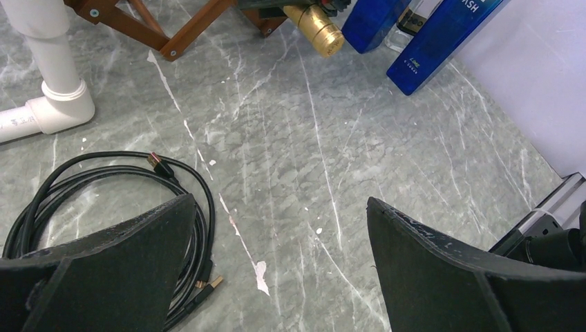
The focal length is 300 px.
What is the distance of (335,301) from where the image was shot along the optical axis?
308 mm

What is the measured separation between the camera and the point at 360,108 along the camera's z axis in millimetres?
460

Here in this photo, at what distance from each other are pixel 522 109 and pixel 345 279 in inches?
22.80

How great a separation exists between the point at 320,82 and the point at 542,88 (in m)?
0.47

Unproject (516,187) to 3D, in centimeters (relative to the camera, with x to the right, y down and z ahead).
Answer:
(38.0, 3.2, 49.9)

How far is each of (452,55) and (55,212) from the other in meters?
0.54

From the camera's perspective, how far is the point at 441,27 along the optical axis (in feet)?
1.41

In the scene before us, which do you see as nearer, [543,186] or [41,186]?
[41,186]

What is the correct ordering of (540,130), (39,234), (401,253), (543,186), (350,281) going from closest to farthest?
1. (401,253)
2. (39,234)
3. (350,281)
4. (543,186)
5. (540,130)

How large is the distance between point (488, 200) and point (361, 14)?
36.1 cm

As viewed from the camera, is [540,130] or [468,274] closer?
[468,274]

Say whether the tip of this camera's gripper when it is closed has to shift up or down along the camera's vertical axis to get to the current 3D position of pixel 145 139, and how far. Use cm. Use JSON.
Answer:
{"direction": "up", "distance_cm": 4.8}

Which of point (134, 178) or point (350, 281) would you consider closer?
point (134, 178)

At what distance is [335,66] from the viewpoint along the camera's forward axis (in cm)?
48.7

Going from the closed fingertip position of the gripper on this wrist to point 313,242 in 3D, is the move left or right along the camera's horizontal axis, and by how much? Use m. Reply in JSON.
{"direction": "right", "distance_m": 0.029}

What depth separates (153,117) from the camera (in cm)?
33.6

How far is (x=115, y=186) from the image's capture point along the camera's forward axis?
28.7 centimetres

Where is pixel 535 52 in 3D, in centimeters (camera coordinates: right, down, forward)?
(47.7, -22.6, 57.7)

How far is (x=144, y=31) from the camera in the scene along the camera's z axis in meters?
0.33

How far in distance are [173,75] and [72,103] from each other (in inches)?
5.02

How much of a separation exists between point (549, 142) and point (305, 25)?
24.10 inches

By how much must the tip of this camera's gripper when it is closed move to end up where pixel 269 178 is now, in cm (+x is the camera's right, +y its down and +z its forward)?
(-2.1, -0.5, 19.9)

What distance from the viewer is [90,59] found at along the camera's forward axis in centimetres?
34.3

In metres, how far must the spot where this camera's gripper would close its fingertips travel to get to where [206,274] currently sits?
0.17

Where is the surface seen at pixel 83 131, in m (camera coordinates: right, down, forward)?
(-0.214, -0.038, 0.303)

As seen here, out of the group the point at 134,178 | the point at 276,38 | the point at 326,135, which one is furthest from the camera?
the point at 276,38

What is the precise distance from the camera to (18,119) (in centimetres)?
26.1
